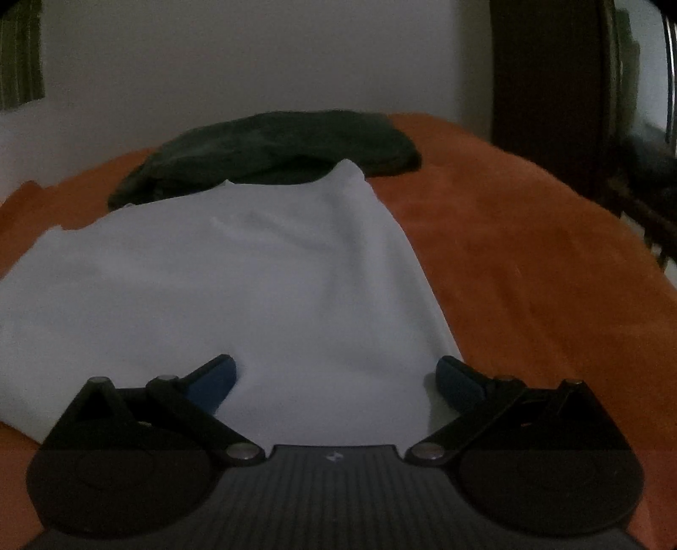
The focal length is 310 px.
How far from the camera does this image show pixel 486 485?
0.146ft

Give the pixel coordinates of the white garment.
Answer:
(237, 288)

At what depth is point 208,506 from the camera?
40mm

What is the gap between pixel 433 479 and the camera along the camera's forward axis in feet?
0.16

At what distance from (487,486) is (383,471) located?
0.02m

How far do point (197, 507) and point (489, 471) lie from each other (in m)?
0.05

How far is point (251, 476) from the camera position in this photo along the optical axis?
0.162 ft

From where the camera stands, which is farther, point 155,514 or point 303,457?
point 303,457

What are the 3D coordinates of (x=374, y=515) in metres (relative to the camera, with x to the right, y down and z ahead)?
(0.005, 0.035, 0.041)

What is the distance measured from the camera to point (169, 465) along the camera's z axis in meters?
0.05

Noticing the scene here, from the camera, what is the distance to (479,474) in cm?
4.8

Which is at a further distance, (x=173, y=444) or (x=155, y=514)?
(x=173, y=444)

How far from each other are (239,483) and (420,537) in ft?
0.11

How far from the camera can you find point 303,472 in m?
0.05

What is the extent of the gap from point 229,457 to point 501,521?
0.05 m

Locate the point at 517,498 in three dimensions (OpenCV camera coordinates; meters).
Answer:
(0.030, 0.035, 0.039)

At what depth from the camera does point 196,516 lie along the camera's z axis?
3.7 centimetres

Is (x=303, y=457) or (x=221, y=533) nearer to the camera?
(x=221, y=533)
